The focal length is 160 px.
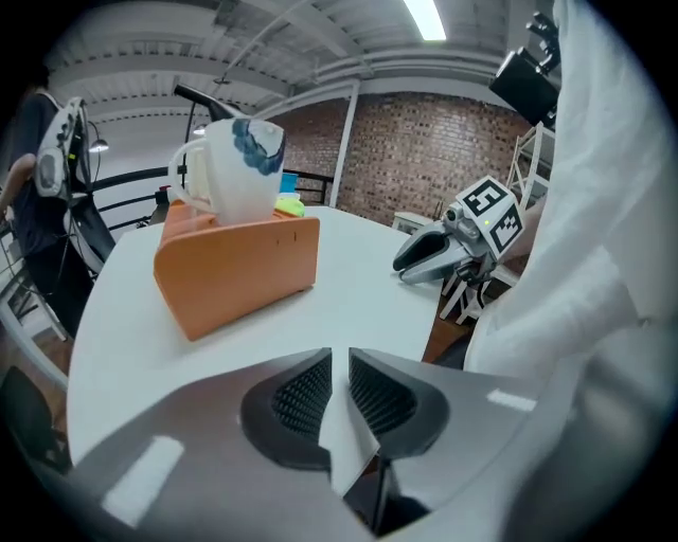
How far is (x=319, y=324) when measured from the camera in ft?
0.485

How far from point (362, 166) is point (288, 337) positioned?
2.574 meters

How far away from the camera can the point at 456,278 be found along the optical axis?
167.1 centimetres

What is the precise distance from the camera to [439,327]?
1.355m

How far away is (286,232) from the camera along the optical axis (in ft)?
0.435

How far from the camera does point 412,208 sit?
75.45 inches

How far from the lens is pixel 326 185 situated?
8.112ft

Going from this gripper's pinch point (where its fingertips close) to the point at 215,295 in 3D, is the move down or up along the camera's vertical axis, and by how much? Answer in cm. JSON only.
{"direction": "up", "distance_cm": 3.4}

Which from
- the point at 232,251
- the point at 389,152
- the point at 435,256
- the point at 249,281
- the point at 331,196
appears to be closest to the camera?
the point at 232,251

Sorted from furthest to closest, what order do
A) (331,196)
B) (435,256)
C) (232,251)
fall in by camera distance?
(331,196), (435,256), (232,251)

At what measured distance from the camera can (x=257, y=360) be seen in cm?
10.4

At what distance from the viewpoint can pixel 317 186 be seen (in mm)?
2662

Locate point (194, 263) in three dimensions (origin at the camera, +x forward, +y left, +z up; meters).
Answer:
(0.084, 0.095, 0.005)

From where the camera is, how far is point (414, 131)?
5.069ft

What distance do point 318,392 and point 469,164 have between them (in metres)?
2.339

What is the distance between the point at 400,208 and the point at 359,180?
0.763 metres

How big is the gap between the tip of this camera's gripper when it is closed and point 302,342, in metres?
0.043

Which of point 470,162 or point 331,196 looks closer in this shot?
point 470,162

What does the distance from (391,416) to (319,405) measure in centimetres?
5.4

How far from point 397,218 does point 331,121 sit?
233.4 centimetres

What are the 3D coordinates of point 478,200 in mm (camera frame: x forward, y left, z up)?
(167, -186, 94)

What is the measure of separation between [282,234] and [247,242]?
1.21 inches

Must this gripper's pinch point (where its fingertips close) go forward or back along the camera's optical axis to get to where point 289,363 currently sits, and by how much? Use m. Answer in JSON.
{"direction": "back", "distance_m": 0.026}

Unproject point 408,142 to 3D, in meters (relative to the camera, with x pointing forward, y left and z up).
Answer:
(1.645, -0.879, 1.647)

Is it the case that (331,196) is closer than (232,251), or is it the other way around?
(232,251)

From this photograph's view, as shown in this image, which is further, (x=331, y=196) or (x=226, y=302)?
(x=331, y=196)

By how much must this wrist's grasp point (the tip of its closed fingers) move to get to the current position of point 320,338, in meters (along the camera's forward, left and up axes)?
(0.024, 0.025, -0.006)
